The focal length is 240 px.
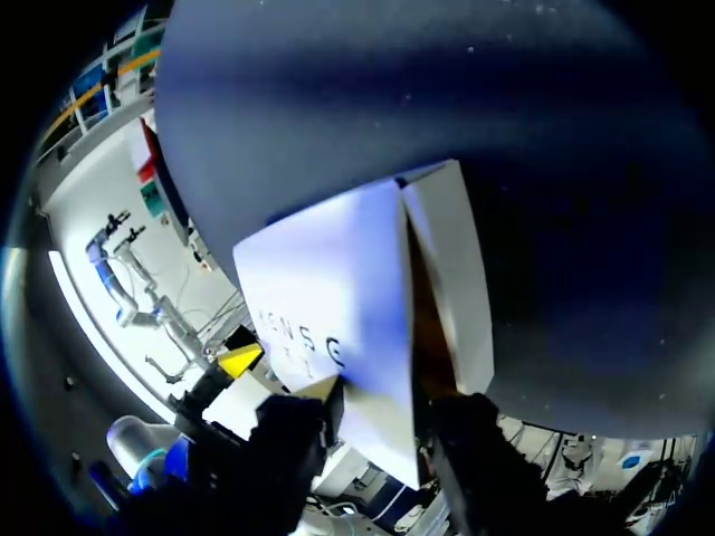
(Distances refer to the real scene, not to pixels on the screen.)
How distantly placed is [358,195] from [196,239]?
280.6 centimetres

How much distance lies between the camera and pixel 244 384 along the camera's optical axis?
2774 millimetres

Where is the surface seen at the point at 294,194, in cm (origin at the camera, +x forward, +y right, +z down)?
(15.2, -5.7, -6.6)

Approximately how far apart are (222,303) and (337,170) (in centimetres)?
318.7

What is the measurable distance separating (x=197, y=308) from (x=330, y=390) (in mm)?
3208

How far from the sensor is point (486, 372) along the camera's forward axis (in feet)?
0.39

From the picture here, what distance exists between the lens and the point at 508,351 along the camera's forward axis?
0.402 feet

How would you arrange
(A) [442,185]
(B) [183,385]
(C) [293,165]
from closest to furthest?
(A) [442,185] → (C) [293,165] → (B) [183,385]

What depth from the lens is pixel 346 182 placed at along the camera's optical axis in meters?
0.12

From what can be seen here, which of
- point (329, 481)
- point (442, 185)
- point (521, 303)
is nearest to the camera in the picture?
point (442, 185)

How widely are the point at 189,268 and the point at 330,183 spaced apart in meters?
3.14

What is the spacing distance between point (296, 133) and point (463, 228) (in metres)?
0.11

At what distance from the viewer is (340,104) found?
8.4 centimetres

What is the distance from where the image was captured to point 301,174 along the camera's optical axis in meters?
0.13

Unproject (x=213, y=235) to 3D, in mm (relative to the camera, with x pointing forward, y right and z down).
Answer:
(410, -345, -111)

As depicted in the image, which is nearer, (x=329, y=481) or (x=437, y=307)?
(x=437, y=307)

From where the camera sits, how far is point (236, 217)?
0.25 m

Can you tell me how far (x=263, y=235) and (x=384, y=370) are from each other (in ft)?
0.38

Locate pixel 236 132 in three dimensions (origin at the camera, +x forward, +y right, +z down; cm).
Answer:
(14.1, -11.7, -13.1)

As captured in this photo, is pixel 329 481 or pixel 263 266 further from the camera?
pixel 329 481

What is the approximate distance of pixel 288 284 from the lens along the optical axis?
0.13 metres

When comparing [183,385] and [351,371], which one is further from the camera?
[183,385]

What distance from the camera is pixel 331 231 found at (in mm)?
88
